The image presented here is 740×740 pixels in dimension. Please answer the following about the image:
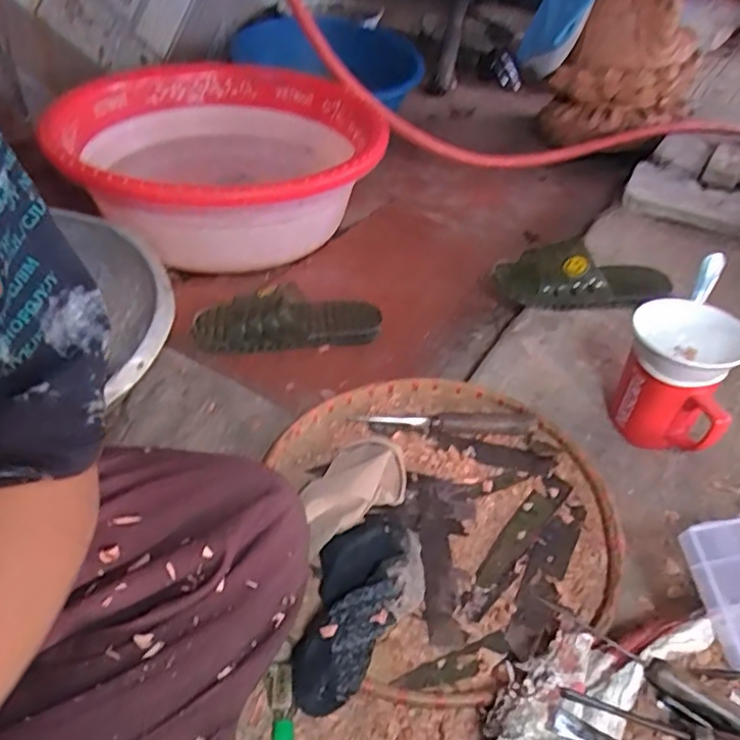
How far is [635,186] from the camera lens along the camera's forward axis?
3.118 feet

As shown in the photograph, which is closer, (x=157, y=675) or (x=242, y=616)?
(x=157, y=675)

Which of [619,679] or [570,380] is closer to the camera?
[619,679]

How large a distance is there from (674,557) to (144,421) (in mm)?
491

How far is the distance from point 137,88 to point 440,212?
21.34 inches

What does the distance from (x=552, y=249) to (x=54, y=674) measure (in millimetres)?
703

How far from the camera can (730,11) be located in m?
1.598

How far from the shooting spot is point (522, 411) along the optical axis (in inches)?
23.15

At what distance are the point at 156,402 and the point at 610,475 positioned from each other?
1.444 ft

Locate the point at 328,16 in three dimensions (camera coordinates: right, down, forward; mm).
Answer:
(-106, -904, 1575)

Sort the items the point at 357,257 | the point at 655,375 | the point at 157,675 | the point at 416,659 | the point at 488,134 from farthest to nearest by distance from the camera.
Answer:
1. the point at 488,134
2. the point at 357,257
3. the point at 655,375
4. the point at 416,659
5. the point at 157,675

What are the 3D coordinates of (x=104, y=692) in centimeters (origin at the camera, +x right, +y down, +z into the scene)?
(-13.5, 16.4, 31.3)

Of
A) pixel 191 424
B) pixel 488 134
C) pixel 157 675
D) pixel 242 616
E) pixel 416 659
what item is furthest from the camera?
pixel 488 134

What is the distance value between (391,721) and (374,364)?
0.412 metres

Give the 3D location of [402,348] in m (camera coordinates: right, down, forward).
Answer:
(0.040, -0.027, 0.763)

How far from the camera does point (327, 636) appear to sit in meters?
0.397

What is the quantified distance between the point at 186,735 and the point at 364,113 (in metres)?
0.938

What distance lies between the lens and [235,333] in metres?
0.730

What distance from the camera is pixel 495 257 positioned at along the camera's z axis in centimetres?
96.1

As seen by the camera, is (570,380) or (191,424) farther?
(570,380)

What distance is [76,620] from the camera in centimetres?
31.8

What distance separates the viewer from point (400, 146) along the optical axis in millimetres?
1288

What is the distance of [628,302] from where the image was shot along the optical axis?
0.760 meters
